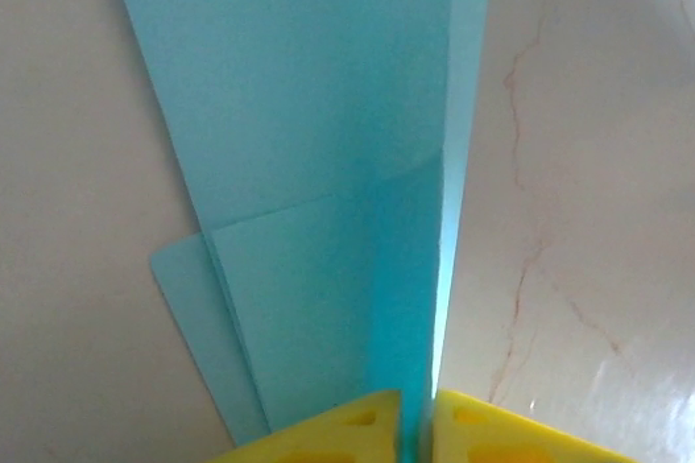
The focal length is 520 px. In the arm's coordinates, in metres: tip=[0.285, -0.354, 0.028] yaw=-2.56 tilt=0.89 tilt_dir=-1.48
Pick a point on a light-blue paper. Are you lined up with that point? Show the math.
Light-blue paper: at (309, 36)
Where the gripper would land if lowered straight down: (386, 414)
Error right in the picture ≈ -0.022 m
Error up in the picture ≈ 0.078 m
Picture right, in the arm's axes = (cos(yaw), sin(yaw)) = (cos(-2.56), sin(-2.56)) = (-0.836, -0.549)
Picture up, in the arm's axes = (-sin(yaw), cos(yaw)) = (0.549, -0.836)
Move = error right * picture right + error up * picture up = -0.022 * (-0.836, -0.549) + 0.078 * (0.549, -0.836) = (0.061, -0.053) m
New position = tip + move = (0.285, -0.354) + (0.061, -0.053) = (0.346, -0.407) m
Length of the move = sqrt(0.061^2 + (-0.053)^2) = 0.081 m
Lined up (within 0.02 m)? 0.081 >= 0.02, so no
